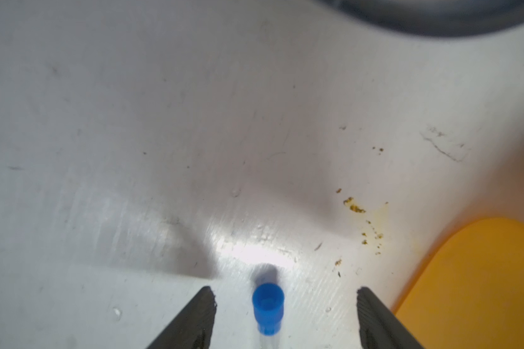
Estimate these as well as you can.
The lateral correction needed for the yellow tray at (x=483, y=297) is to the right.
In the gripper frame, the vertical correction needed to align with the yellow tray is 1.3 cm down.
